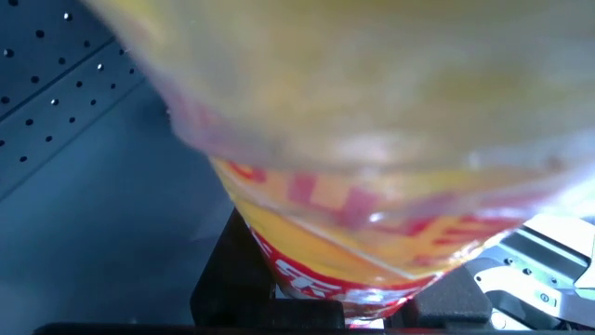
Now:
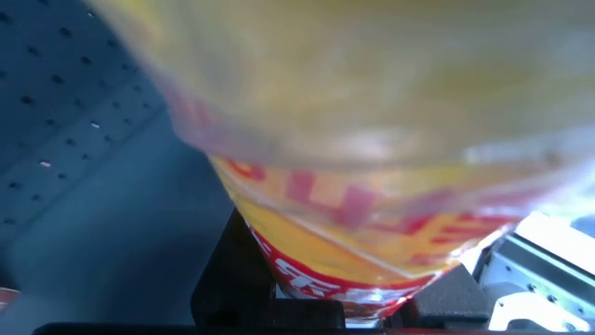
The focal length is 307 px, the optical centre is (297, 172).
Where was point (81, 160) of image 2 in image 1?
[44, 141]
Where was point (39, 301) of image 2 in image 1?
[0, 287]
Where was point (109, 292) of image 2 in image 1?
[76, 275]
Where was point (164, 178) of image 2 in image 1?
[134, 158]
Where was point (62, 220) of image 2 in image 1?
[25, 203]
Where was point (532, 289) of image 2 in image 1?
[508, 263]
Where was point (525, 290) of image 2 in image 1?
[502, 265]
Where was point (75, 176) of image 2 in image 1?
[39, 158]
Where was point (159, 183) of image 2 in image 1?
[129, 164]
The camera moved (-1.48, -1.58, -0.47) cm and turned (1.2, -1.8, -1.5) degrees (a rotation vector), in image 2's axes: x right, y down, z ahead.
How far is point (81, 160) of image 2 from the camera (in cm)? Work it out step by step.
Match in image 1: (44, 141)
Lens distortion: small
With the camera's turn undone = (44, 141) rotated by (-1.2, 1.8, 1.5) degrees = (61, 142)
Parallax in x = 61 − 81 = -20 px
Pixels from centre = 61 − 297 = -236 px
Depth = (focal length × move right − pixels from centre × move ahead) / parallax = (307 × (-1.48) − (-236) × (-0.47)) / (-20) = (-454.36 − 110.92) / (-20) = -565.28 / (-20) = 28.3 cm
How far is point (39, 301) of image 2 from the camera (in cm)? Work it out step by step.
Match in image 1: (0, 287)
Lens distortion: small
With the camera's turn undone = (0, 287) rotated by (-1.2, 1.8, 1.5) degrees = (13, 283)
Parallax in x = 13 − 39 = -26 px
Pixels from centre = 13 − 297 = -284 px
Depth = (focal length × move right − pixels from centre × move ahead) / parallax = (307 × (-1.48) − (-284) × (-0.47)) / (-26) = (-454.36 − 133.48) / (-26) = -587.84 / (-26) = 22.6 cm
